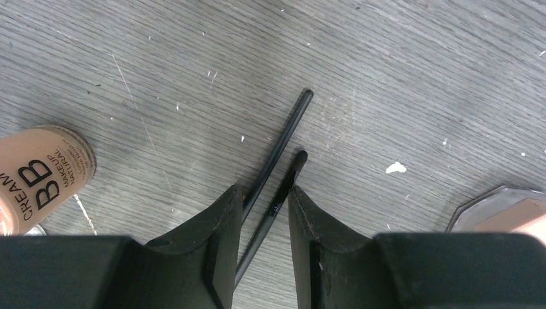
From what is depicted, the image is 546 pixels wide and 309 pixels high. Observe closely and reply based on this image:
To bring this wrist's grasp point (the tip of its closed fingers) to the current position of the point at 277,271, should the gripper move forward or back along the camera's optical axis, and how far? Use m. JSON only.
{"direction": "forward", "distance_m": 0.025}

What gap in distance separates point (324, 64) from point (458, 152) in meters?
0.09

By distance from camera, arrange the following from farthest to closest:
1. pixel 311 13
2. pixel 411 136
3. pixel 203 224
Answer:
1. pixel 411 136
2. pixel 311 13
3. pixel 203 224

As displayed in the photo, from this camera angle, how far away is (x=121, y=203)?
15.3 cm

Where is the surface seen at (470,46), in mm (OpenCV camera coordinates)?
(92, -51, 126)

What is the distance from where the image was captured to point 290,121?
0.448 ft

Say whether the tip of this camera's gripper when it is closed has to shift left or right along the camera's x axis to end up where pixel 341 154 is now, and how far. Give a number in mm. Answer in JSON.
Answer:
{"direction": "right", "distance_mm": 41}

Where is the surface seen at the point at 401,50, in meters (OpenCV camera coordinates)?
(0.060, -0.049, 0.127)

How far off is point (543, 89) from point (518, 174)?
1.82 inches

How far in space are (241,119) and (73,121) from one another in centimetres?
8.3

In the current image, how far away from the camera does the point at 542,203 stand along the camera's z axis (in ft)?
0.45

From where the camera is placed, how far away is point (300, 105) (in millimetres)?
134

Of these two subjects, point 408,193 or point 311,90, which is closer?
point 311,90

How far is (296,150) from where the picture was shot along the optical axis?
5.67 inches

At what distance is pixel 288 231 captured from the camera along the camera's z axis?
0.16 metres

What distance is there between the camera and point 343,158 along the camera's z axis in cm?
14.6

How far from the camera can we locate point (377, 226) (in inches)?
6.43

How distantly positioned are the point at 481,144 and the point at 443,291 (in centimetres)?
14.9

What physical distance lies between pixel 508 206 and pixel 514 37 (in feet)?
0.27

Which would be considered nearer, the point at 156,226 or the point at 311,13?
the point at 311,13

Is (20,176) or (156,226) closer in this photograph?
(20,176)

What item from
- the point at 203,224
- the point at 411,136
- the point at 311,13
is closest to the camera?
the point at 203,224

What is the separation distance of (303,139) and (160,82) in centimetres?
7.4

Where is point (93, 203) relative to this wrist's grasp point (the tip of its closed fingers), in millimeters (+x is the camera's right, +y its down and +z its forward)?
(-95, 7, 4)

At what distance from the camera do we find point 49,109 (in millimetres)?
133

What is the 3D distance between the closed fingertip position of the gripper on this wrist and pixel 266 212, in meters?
0.01

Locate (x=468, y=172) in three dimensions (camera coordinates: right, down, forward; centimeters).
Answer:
(10.9, 0.8, 15.1)
